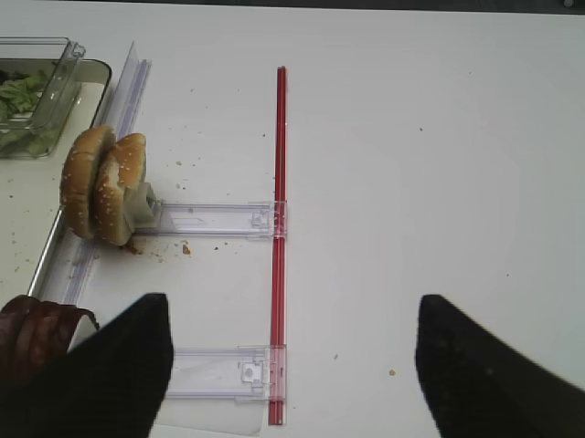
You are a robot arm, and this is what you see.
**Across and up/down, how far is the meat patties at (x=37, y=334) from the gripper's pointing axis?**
15.3 cm left, 9.6 cm down.

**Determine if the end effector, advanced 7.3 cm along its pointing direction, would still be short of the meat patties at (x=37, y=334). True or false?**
True.

